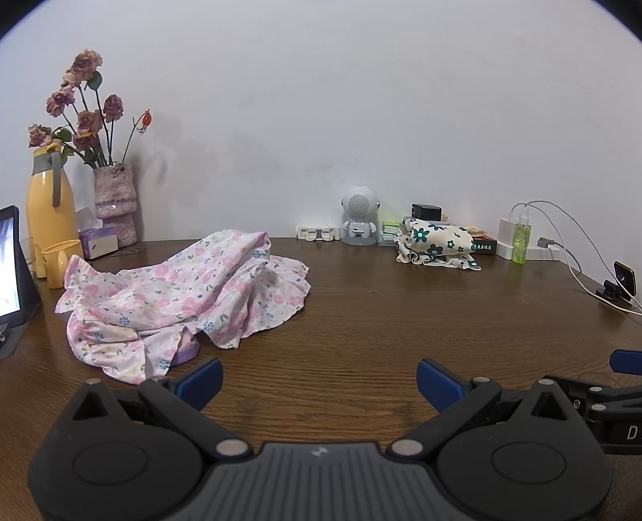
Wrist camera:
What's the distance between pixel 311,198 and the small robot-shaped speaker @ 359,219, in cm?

Going straight from pixel 311,198 to the small robot-shaped speaker @ 359,219 covers 13.7 cm.

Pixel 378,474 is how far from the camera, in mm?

The estimated depth of pixel 378,474 from the camera is 52 mm.

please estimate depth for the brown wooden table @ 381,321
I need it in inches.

The brown wooden table @ 381,321 is at a depth of 13.0 in.

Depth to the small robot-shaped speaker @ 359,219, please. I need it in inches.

From the viewpoint of this photo, the small robot-shaped speaker @ 359,219 is 26.4 in away.

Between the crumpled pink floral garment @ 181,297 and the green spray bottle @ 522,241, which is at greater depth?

Of the crumpled pink floral garment @ 181,297 and the green spray bottle @ 522,241, the camera is farther from the green spray bottle.

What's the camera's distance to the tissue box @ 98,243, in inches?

The tissue box @ 98,243 appears at a camera distance of 23.9 in.

